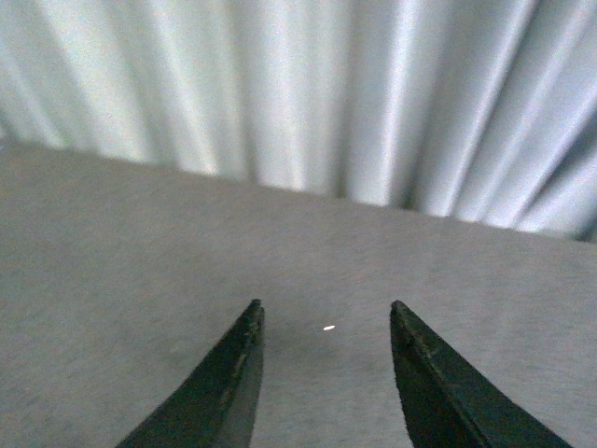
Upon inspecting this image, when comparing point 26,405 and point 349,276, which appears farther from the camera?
point 349,276

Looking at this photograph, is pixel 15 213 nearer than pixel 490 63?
No

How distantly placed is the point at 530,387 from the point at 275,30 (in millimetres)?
445

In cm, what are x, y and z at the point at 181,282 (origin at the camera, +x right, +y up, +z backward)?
(-14.0, -6.4, -44.3)

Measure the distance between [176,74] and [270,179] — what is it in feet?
0.604

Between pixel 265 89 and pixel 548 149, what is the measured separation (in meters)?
0.328

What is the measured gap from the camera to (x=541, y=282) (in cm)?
43.2

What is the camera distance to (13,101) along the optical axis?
54.5cm

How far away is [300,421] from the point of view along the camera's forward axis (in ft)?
1.028

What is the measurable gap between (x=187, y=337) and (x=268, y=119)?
28.3 cm

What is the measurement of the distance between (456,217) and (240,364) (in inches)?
18.68

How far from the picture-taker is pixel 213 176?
61.8 cm

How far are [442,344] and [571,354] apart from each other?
0.376 meters

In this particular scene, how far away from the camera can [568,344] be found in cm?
36.7

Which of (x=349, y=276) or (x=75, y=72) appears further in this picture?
(x=75, y=72)

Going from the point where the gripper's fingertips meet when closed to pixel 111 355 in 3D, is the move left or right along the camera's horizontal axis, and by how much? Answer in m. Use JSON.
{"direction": "left", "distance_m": 0.193}

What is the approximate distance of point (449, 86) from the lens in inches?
15.13

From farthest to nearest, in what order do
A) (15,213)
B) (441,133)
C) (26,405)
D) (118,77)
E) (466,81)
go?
(15,213) > (118,77) > (441,133) > (466,81) > (26,405)

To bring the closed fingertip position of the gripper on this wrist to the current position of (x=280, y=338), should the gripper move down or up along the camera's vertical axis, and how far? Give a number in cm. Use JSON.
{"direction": "down", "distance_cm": 9.0}

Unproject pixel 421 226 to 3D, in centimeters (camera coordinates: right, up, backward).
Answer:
(17.0, 0.3, -51.5)

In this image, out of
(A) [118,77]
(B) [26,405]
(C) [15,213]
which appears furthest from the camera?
(C) [15,213]

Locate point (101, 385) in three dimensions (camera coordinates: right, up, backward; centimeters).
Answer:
(-18.3, -14.5, -34.1)

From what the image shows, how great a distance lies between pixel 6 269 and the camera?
0.460m

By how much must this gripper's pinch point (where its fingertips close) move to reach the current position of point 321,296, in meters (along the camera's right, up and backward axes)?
(0.018, -0.055, -0.324)

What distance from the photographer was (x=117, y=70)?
0.481m

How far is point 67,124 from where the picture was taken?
0.550 meters

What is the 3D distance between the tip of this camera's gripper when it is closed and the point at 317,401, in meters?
0.262
